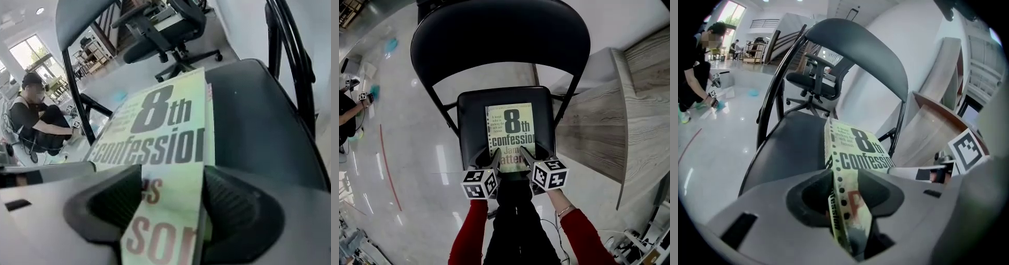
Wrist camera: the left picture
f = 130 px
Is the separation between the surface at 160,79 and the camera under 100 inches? Yes.
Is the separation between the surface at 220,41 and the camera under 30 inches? No.
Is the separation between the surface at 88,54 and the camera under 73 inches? No.
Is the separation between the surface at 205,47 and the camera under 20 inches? No.
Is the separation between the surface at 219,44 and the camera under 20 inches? No.
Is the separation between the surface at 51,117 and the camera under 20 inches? No.
